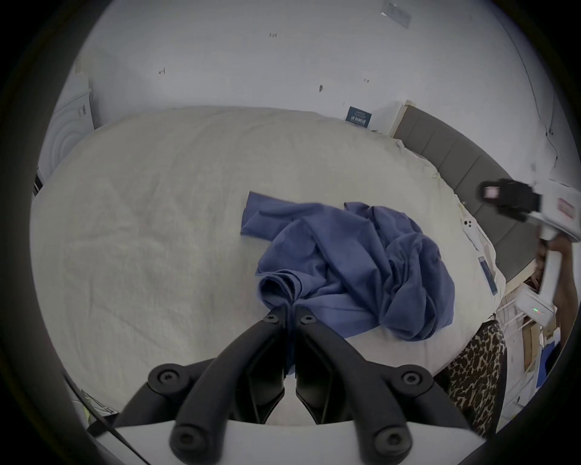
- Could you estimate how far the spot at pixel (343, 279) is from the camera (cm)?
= 19.1
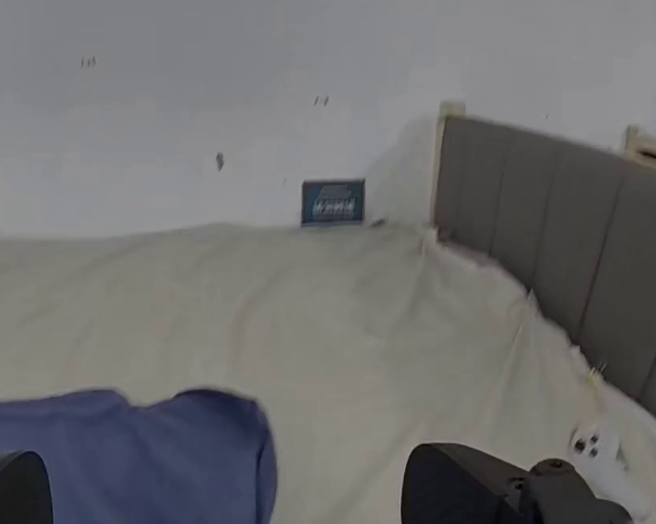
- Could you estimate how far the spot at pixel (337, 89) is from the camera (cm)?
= 114.2
